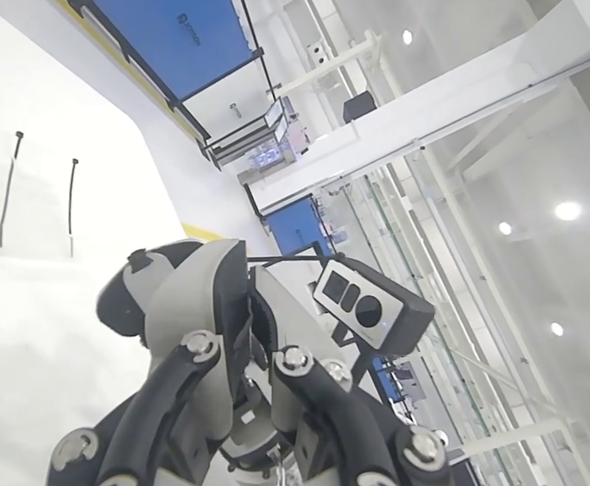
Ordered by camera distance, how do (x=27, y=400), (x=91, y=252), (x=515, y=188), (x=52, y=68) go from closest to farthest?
(x=27, y=400)
(x=91, y=252)
(x=52, y=68)
(x=515, y=188)

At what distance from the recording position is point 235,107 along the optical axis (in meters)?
3.459

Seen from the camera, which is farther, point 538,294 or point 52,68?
point 538,294

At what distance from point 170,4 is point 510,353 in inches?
192.09

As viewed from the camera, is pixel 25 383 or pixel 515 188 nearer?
pixel 25 383

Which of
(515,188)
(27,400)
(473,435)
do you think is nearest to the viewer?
(27,400)

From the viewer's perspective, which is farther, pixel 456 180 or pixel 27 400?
pixel 456 180

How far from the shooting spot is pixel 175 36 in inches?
95.50

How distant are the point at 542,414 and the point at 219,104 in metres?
4.832

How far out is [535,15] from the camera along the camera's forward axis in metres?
2.905

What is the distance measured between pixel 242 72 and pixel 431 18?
2146mm

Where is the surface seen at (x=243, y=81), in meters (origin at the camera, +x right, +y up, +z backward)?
(-0.461, 1.416, -3.169)

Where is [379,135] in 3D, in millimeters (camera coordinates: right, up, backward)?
(673, 877, -3095)

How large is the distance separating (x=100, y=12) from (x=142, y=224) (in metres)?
2.218

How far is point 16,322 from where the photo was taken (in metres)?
0.241

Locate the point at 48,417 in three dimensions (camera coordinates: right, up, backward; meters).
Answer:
(-0.182, -0.129, -0.232)

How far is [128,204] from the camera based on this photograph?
0.500m

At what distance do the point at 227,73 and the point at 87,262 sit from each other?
3.011 metres

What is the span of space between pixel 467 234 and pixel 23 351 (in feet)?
16.345

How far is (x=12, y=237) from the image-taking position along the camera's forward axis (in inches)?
10.70

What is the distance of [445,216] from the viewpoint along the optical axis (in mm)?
4938

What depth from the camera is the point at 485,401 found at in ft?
15.193

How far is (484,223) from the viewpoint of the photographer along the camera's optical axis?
4.502 meters
